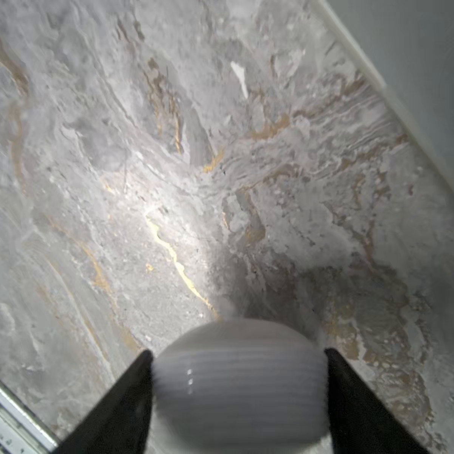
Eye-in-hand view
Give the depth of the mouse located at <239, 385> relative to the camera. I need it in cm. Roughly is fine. Approximately 7 cm.
